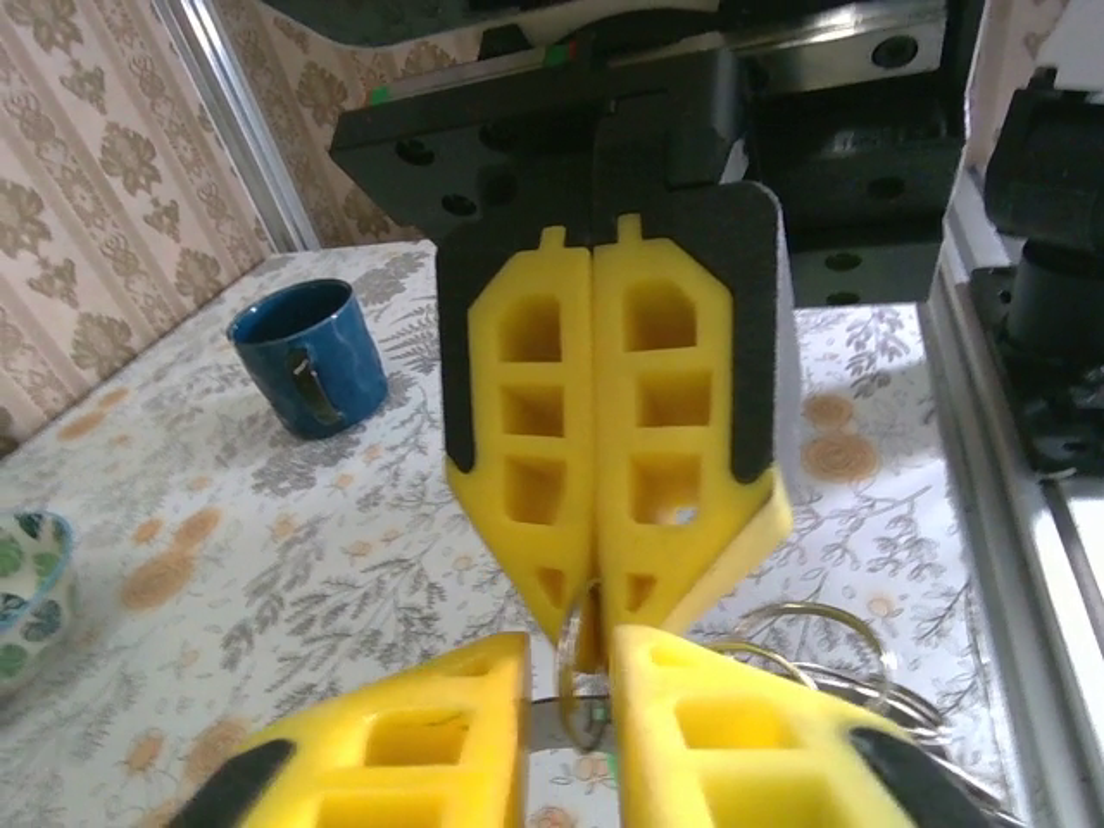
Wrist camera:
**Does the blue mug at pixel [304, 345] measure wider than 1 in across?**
Yes

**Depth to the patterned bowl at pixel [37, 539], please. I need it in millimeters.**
386

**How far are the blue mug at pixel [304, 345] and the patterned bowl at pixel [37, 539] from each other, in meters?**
0.187

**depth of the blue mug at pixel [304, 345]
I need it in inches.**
16.8

